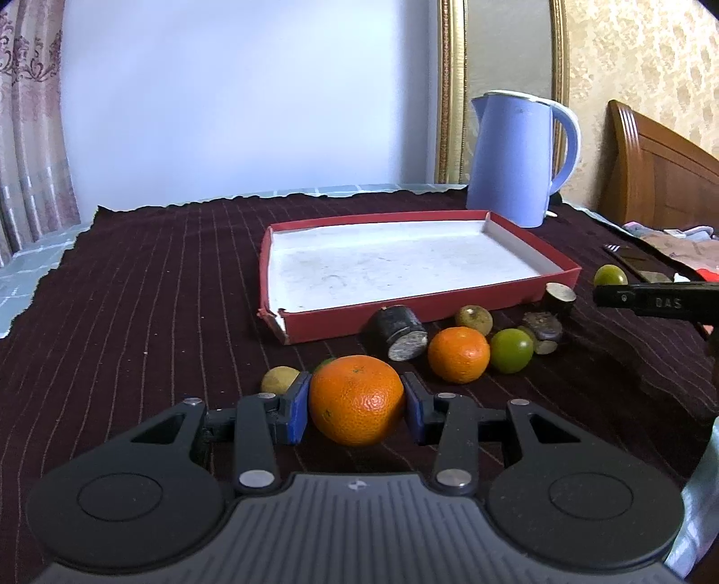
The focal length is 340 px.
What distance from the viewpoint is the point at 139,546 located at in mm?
35

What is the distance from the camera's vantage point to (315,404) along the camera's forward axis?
12.7 centimetres

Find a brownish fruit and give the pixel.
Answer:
[474,319]

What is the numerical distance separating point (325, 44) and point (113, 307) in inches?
33.22

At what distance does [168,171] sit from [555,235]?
40.04 inches

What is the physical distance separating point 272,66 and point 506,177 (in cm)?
69.6

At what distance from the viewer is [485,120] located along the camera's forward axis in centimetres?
48.3

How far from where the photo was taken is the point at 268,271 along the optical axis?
32.9 cm

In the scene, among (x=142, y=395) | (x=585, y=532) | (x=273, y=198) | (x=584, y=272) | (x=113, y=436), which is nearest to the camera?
(x=585, y=532)

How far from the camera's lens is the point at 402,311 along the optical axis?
0.794 ft

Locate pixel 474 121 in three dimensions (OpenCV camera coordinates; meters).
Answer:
(0.313, -0.472, 0.768)

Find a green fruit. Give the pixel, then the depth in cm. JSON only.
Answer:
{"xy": [511, 351], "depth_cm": 21.8}

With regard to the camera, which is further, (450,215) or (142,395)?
(450,215)

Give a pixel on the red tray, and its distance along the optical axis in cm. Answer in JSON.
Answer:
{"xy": [404, 262], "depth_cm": 37.6}

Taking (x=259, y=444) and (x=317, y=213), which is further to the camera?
(x=317, y=213)

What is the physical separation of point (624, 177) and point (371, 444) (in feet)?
3.789

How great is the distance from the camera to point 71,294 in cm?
31.4

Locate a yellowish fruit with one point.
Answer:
(280, 380)

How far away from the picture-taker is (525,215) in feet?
1.672

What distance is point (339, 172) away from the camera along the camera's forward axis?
923mm

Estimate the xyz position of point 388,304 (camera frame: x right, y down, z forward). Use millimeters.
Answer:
(24, 4, 250)
